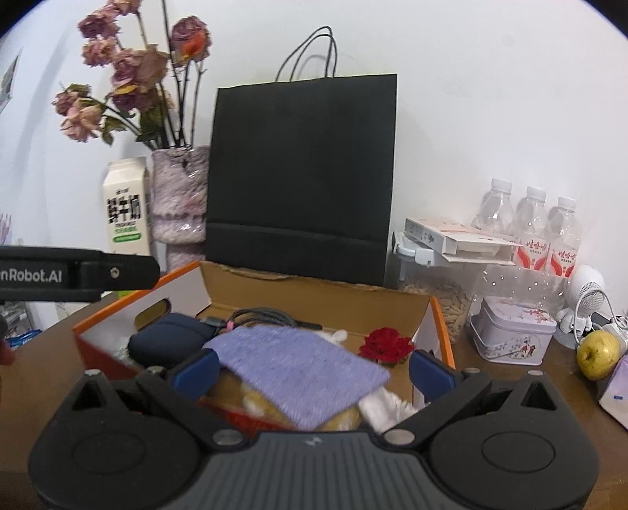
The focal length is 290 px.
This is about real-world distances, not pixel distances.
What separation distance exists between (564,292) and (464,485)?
1.534 ft

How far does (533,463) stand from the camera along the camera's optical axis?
37 millimetres

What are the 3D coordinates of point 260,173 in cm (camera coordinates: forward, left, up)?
(34.6, 6.9, 13.7)

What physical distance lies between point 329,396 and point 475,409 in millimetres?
123

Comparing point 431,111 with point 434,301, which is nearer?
point 434,301

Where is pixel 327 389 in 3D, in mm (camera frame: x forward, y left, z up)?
(188, -8, -72)

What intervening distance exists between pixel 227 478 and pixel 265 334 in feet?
0.721

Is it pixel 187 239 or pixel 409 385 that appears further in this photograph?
pixel 187 239

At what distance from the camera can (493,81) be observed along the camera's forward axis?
11.78 inches

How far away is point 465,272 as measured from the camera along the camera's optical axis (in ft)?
1.022

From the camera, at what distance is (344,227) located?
1.094ft

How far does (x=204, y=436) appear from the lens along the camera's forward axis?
0.179 ft

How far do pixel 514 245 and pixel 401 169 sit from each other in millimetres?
203

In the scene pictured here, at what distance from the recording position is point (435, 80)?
330 millimetres

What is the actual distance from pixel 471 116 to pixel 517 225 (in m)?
0.178

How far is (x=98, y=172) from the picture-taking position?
55.6cm

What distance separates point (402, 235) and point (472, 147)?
181 millimetres

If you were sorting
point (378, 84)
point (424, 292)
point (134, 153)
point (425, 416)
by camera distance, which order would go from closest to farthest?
point (425, 416)
point (378, 84)
point (424, 292)
point (134, 153)

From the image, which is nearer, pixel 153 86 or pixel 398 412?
pixel 398 412

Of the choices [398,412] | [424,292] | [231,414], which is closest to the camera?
[231,414]

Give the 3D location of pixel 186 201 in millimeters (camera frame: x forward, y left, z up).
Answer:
(379, 186, 117)

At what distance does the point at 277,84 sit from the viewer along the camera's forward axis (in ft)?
1.001

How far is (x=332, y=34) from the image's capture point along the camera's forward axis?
1.113 feet
